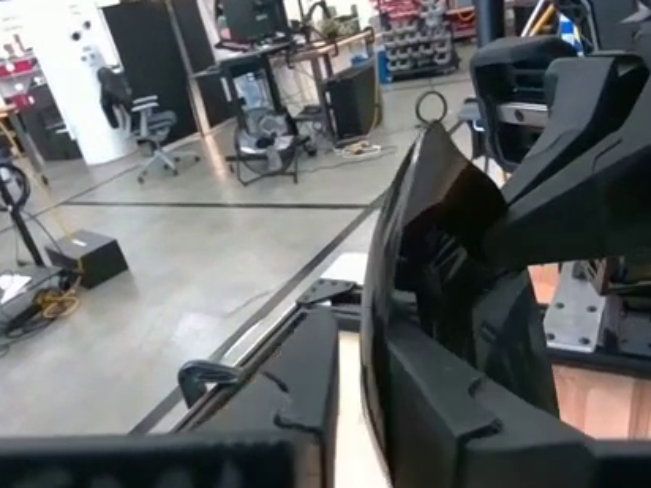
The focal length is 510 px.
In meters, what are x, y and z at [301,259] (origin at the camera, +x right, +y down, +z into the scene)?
(-0.134, 0.084, 2.739)

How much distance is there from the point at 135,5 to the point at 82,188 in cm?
181.5

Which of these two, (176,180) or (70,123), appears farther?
(70,123)

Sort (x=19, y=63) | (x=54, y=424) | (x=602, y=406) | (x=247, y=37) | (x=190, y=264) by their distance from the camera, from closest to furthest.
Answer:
1. (x=602, y=406)
2. (x=54, y=424)
3. (x=190, y=264)
4. (x=247, y=37)
5. (x=19, y=63)

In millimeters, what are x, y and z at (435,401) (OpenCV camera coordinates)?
(15, 21, 68)

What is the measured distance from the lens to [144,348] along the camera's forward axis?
2308 millimetres

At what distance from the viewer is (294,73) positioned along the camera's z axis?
4.656 meters

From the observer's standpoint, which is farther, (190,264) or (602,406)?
(190,264)

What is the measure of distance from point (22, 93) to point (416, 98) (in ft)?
13.372

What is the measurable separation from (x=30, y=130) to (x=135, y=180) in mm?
1632

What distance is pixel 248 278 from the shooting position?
268.3cm

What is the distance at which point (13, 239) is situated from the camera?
3814 mm

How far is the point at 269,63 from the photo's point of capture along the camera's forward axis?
4022 millimetres

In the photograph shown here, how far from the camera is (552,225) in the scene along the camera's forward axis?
148mm

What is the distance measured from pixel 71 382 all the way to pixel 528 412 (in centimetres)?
248.3

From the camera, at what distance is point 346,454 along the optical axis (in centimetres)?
45.1

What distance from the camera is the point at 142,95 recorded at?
4.827 m
